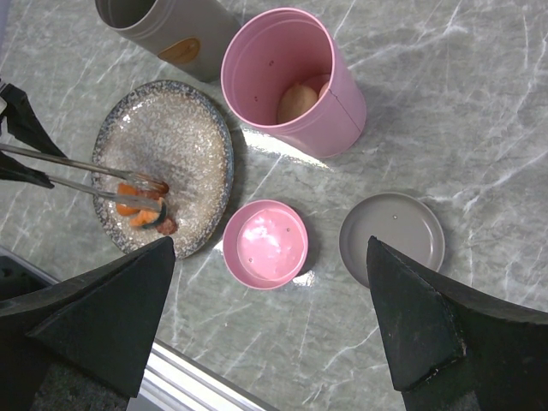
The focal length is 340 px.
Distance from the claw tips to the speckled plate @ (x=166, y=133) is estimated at 42.1 cm.
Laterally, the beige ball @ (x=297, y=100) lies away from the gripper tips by 2.3 cm right.
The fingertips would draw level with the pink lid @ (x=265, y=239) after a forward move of 16.7 cm.
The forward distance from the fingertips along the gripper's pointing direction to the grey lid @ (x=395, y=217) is 15.4 cm.
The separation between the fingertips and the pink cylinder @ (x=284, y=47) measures 26.4 cm.
